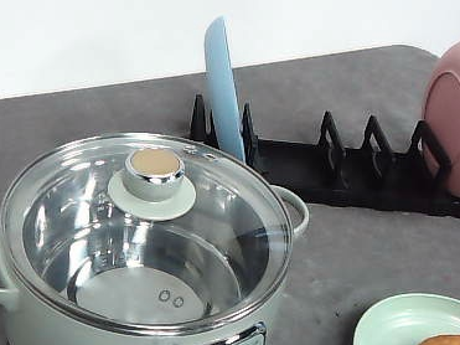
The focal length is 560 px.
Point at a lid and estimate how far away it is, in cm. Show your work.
Location: (151, 197)
Endpoints: (1, 233), (291, 233)
Apparent span = 291 - 1 = 290 px
True span ~ 23.8 cm
Depth = focal length * true span / apparent span = 560 * 23.8 / 290 = 46.0 cm
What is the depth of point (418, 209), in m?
0.752
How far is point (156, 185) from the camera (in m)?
0.421
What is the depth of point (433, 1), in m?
1.159
